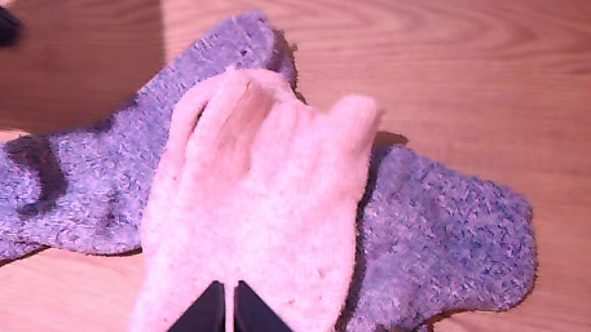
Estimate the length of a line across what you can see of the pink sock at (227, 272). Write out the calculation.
Physical size ≈ 9.8 cm
Edges: (144, 249), (344, 304)
Size in pixels = sqrt((344 - 144)^2 + (304 - 249)^2) = 207 px
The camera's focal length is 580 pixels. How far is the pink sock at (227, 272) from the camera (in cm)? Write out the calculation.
Distance from the camera = focal length * physical size / size in pixels = 580 * 9.8 / 207 = 27.5 cm
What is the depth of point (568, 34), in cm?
35.3
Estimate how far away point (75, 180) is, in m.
0.344
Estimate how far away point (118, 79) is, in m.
0.383
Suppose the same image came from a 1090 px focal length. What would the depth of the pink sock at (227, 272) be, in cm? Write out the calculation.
Distance from the camera = focal length * physical size / size in pixels = 1090 * 9.8 / 207 = 51.6 cm
